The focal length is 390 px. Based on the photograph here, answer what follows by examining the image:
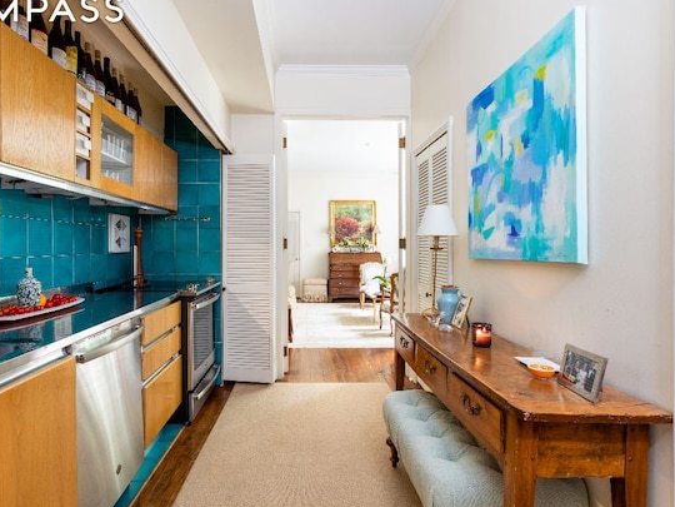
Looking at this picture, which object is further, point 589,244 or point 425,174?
point 425,174

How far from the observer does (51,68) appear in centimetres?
147

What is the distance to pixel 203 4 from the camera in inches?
72.7

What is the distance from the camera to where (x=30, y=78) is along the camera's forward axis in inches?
52.9

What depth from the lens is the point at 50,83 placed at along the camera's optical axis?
4.82 ft

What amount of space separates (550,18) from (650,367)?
51.3 inches

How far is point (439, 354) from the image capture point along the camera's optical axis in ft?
5.33

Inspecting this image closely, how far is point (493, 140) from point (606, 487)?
1457mm

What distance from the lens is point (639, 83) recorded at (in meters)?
1.17

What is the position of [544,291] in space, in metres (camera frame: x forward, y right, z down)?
(1.61, 0.84, 0.15)

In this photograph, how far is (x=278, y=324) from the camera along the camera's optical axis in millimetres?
3504

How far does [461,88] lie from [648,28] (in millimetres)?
1306

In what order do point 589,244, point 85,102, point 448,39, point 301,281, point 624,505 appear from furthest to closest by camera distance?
1. point 301,281
2. point 448,39
3. point 85,102
4. point 589,244
5. point 624,505

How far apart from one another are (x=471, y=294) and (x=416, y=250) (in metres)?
1.03

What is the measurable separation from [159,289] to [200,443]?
1.05 m

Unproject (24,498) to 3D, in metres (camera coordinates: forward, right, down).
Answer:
(1.06, -0.91, 0.71)

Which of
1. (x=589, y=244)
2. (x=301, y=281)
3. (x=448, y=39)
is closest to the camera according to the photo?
(x=589, y=244)

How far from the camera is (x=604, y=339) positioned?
4.27 ft

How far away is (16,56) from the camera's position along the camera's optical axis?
1266 millimetres

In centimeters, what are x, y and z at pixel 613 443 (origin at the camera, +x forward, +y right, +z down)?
(109, 75, 52)

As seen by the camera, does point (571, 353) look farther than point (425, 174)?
No

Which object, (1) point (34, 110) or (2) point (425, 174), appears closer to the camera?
(1) point (34, 110)

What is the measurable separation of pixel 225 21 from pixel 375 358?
11.1 ft
